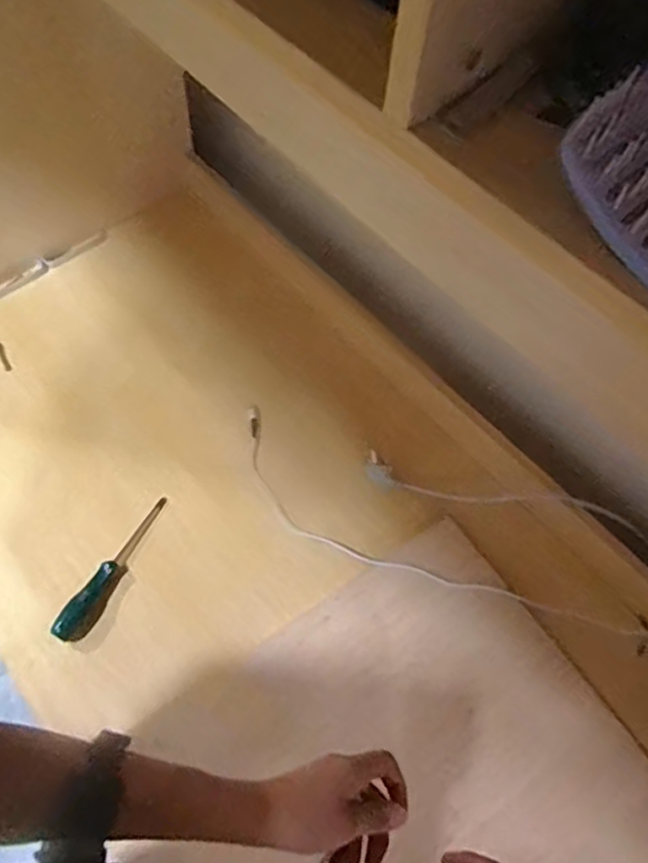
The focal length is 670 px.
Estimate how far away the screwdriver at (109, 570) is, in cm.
77.3
